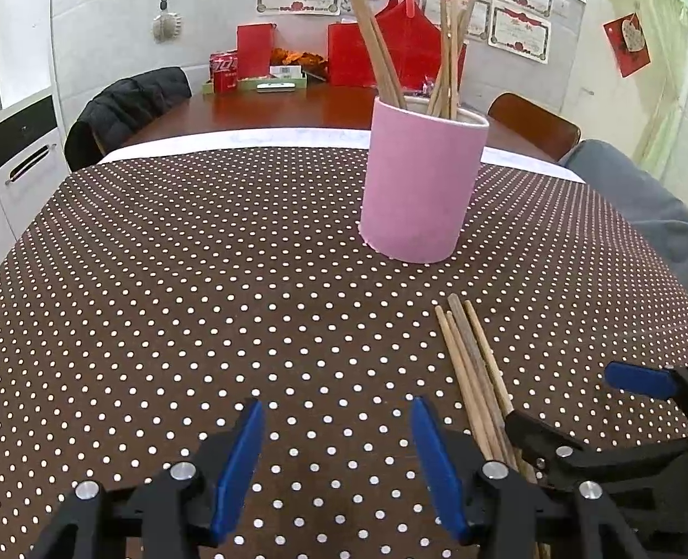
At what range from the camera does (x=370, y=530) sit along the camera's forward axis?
4.36 inches

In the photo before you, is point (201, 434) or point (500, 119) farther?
point (500, 119)

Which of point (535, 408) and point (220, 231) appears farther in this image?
point (220, 231)

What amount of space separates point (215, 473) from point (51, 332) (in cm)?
19.2

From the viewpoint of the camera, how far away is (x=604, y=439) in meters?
0.142

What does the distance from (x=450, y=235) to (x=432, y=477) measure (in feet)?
0.623

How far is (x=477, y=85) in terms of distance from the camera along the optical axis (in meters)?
1.079

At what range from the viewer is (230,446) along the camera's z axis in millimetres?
82

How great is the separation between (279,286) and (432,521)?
0.159 m

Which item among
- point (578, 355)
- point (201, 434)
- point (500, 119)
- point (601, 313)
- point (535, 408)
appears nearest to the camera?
point (201, 434)

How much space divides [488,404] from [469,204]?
0.759 feet

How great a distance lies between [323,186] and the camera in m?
0.328

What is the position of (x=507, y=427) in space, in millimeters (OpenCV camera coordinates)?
(81, 70, 141)

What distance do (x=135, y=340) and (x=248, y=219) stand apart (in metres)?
0.138

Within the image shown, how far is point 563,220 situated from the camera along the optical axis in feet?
1.135

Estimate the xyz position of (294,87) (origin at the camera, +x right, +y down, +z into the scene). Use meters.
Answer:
(-0.123, -0.500, 0.772)

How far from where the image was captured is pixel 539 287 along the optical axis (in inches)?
9.46

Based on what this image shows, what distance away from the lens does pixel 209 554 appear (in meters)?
0.094

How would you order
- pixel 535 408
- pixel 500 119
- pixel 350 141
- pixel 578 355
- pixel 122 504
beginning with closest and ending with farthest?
pixel 122 504 < pixel 535 408 < pixel 578 355 < pixel 350 141 < pixel 500 119

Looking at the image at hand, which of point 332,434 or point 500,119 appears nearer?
point 332,434

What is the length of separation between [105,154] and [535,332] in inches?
29.49

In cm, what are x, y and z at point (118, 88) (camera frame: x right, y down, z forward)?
(-50.4, -45.8, 56.2)

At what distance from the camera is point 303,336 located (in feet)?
0.611
